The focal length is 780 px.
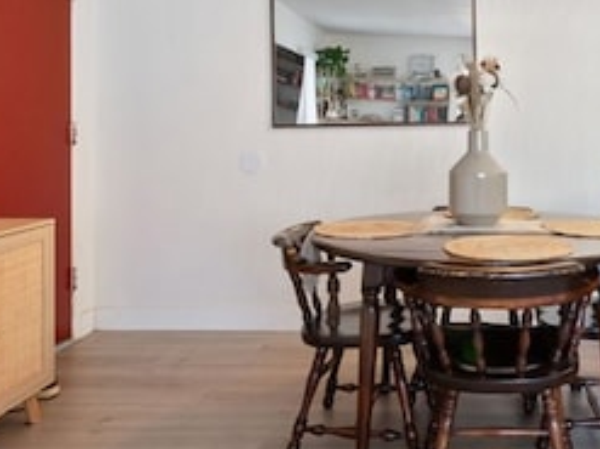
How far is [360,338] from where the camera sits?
2.53 m

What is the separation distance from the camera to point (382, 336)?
8.80ft

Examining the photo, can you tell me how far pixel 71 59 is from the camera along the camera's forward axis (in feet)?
14.3

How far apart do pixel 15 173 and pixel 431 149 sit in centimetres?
203

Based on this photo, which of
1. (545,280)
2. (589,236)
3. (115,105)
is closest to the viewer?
(545,280)

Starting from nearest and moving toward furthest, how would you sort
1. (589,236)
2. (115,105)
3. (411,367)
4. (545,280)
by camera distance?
(545,280) < (589,236) < (411,367) < (115,105)

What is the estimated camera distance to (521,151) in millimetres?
4169

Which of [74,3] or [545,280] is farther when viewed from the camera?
[74,3]

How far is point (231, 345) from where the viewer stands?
4264mm

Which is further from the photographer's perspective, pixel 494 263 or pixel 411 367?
pixel 411 367

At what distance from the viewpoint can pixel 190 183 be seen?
4.56 m

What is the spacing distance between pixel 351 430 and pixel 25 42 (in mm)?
2448

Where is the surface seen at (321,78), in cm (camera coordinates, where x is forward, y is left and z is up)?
(437, -13, 82)

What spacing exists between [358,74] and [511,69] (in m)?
0.85

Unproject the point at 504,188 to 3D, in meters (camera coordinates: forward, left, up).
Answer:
(2.79, -0.76, 0.13)

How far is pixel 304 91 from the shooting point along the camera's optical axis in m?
4.39

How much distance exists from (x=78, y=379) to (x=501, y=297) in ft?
7.78

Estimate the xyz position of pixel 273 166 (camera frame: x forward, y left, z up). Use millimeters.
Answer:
(4461, 127, 332)

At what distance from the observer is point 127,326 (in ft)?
15.4

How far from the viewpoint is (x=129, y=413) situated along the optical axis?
11.1ft

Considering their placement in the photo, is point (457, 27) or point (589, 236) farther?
point (457, 27)

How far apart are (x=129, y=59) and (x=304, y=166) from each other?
1.13 m

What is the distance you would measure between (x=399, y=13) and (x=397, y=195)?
1013mm
